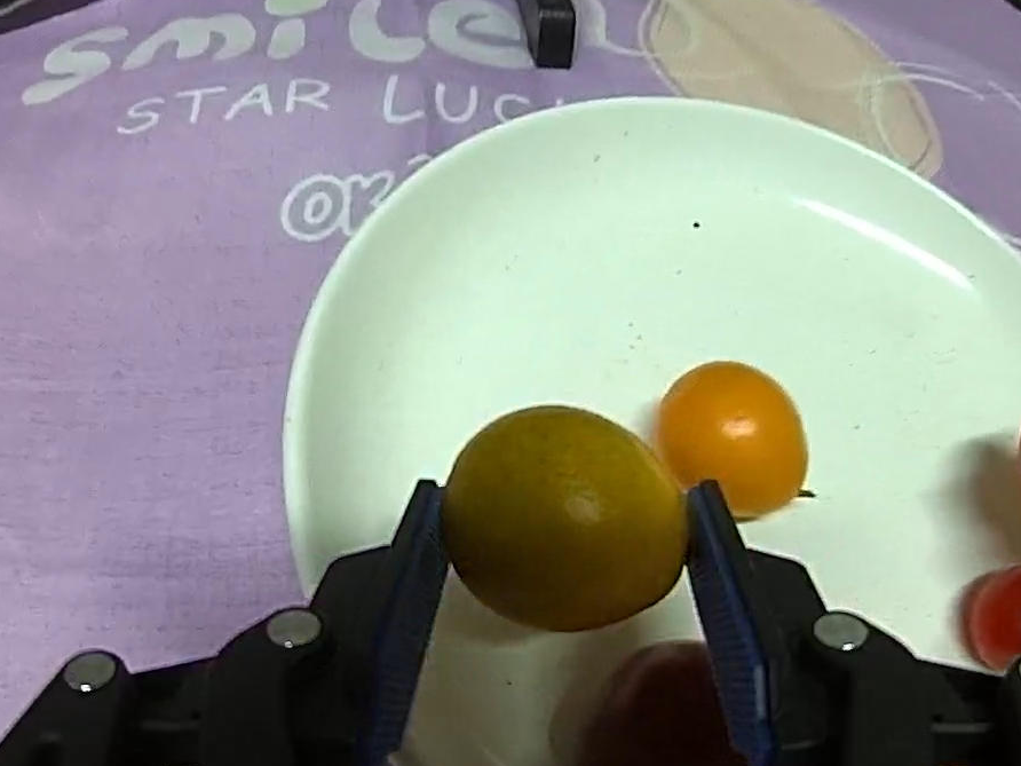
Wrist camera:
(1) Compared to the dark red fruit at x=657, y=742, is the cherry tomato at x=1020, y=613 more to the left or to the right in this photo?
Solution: right
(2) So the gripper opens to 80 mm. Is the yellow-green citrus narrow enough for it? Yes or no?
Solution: yes
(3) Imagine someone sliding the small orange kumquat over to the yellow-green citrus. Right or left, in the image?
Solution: left
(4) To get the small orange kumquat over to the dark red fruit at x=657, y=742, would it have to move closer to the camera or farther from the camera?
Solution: closer
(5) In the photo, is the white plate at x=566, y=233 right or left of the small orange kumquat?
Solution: left
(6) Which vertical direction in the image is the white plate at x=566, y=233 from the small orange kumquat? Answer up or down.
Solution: up
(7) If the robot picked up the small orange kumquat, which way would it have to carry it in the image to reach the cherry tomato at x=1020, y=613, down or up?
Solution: down
